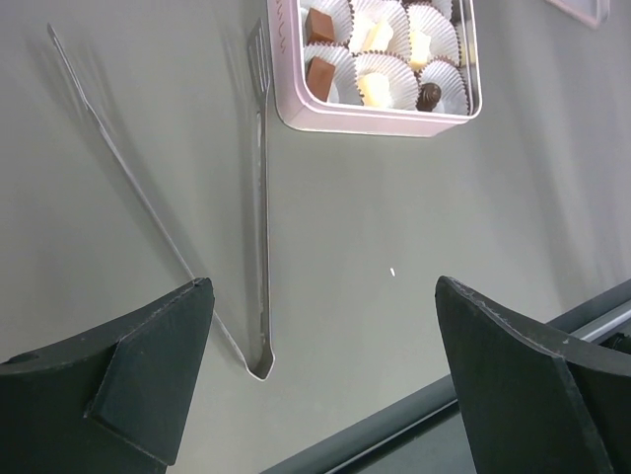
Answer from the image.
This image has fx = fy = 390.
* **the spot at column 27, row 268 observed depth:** 246 millimeters
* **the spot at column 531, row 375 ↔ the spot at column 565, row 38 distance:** 589 millimeters
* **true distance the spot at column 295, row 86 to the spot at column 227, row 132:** 66 millimeters
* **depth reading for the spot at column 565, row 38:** 506 millimeters
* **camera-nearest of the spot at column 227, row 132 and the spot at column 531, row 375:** the spot at column 531, row 375
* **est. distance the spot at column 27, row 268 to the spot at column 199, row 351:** 184 millimeters
